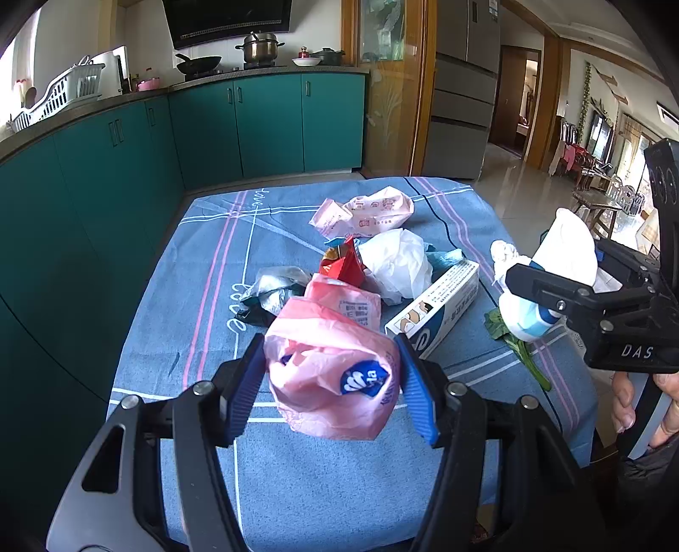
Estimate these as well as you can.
> Is the counter at (x=159, y=96) set back farther from the camera than point (x=263, y=488)? True or false?
True
> Which sits closer to the camera, point (x=205, y=375) or the pink bag at (x=331, y=370), in this frame?
The pink bag at (x=331, y=370)
> Check whether the distance from the camera to point (x=534, y=143) is below 100 cm. True or false?
False
> Between the counter at (x=159, y=96) and the pink bag at (x=331, y=370), what's the distance? A rough figure will do.
165 cm
> Given point (x=233, y=297) and point (x=269, y=173), return the one farther from the camera.
Point (x=269, y=173)
> Check which of point (x=469, y=80) and point (x=522, y=167) is farther from the camera.
Point (x=522, y=167)
